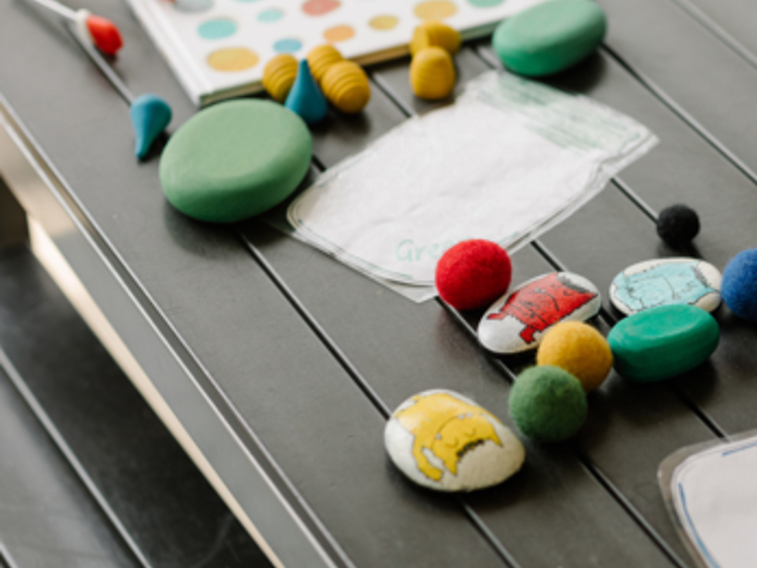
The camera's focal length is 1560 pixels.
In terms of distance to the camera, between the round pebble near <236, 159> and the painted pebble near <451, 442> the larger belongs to the round pebble.
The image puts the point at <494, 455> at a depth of 54.0 cm.
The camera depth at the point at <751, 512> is 53.8 cm.
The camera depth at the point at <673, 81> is 71.2 cm.
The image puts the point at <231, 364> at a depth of 58.4 cm.
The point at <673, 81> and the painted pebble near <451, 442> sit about 24.4 cm from each other.
